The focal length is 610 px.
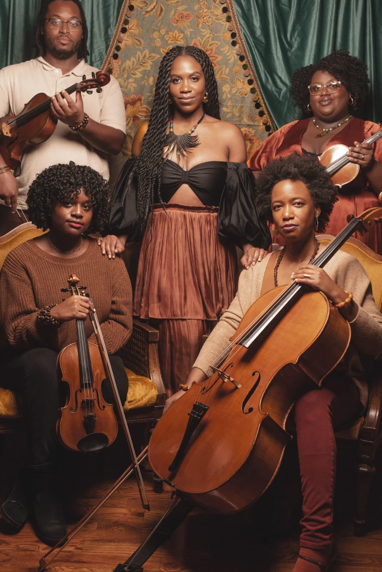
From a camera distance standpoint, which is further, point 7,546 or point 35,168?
point 35,168

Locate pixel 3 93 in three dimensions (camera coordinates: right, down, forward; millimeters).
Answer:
(-885, -909, 2873)

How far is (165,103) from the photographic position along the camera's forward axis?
2.76 meters

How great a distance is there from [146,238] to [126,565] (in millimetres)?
1387

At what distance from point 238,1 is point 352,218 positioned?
1.77 metres

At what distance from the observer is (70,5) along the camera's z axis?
291 centimetres

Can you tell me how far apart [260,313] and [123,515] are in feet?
3.12

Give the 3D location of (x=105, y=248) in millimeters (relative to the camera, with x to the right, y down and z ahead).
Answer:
(-356, -156, 2538)

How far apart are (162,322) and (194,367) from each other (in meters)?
0.56

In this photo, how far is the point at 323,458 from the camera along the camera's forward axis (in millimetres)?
1815

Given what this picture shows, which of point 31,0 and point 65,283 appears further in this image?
point 31,0

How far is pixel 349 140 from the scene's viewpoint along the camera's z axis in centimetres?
280

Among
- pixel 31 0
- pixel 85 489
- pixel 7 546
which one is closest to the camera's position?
pixel 7 546

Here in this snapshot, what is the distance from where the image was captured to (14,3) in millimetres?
3161

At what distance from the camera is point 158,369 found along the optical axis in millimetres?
2511

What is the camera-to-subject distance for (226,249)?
2.75 m

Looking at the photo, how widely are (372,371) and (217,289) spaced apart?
820 mm

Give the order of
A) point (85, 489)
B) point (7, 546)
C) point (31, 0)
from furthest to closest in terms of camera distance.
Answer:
point (31, 0) > point (85, 489) > point (7, 546)

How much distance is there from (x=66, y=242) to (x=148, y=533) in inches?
44.7

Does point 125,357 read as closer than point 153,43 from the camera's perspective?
Yes

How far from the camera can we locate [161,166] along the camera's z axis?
2.71 metres

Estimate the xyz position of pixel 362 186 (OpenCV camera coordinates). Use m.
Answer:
(0.78, -0.45, 2.78)

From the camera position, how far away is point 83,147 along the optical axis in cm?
291
